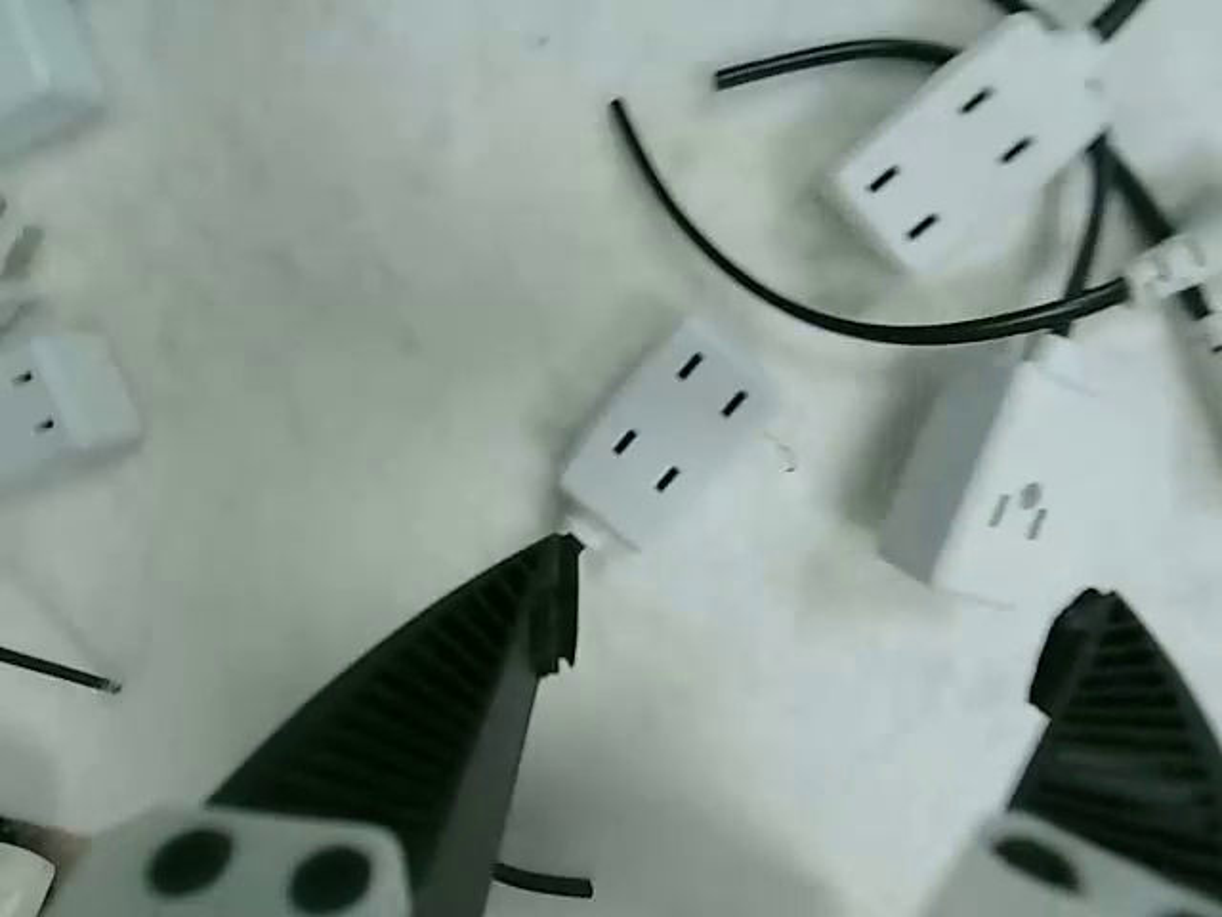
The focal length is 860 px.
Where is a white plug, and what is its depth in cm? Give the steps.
Pixel: (1016, 106)
Endpoints: (931, 83), (1034, 193)
Apparent size = √((1034 − 931)² + (193 − 83)²) = 151 px
Physical size ≈ 2.9 cm
Depth = focal length × physical size ÷ apparent size = 860 × 2.9 ÷ 151 = 16.5 cm
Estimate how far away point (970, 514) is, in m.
0.172
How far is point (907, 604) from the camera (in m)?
0.204
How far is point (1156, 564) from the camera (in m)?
0.196
